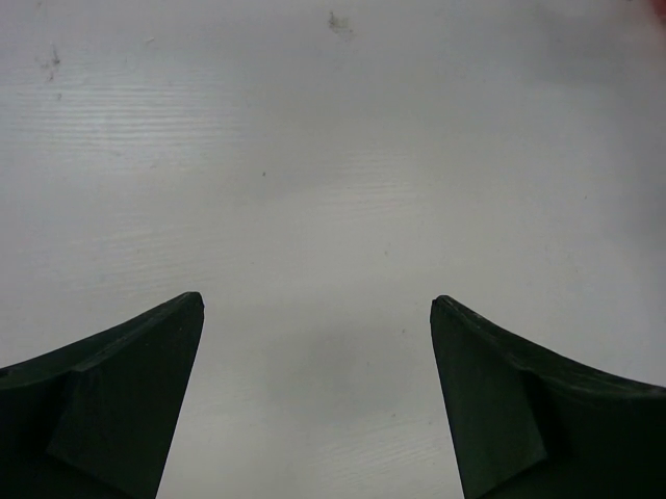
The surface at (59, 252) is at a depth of 10.5in.
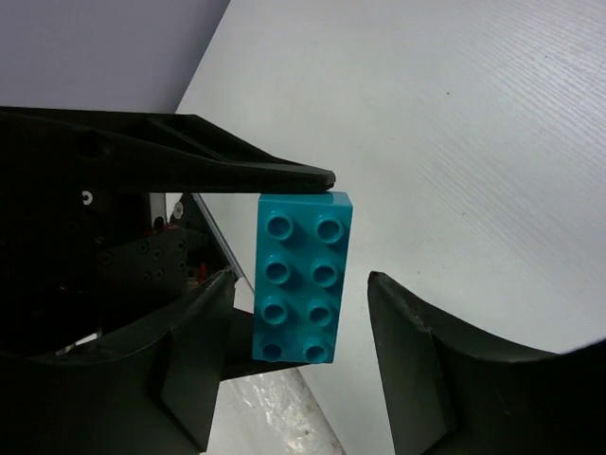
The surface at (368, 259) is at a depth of 15.4in.
